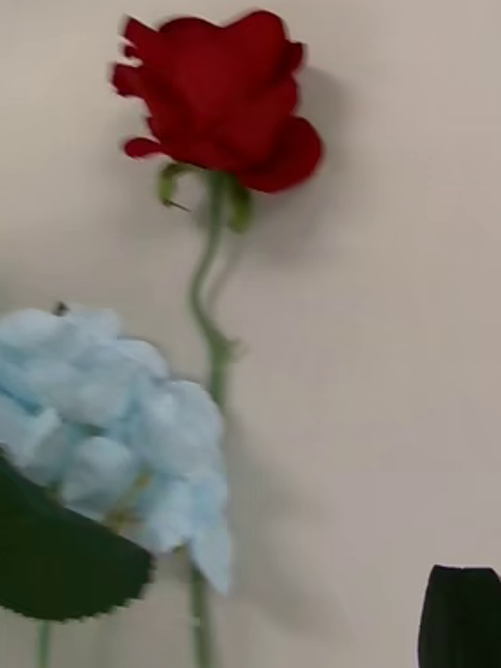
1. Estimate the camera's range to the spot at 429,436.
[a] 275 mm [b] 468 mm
a
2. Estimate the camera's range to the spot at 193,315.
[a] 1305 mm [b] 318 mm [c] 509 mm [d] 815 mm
b
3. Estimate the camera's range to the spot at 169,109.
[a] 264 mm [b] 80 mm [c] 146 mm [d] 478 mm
a
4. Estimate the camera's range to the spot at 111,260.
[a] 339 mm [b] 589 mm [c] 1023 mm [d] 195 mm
a
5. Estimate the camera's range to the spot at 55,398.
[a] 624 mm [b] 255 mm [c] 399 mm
b
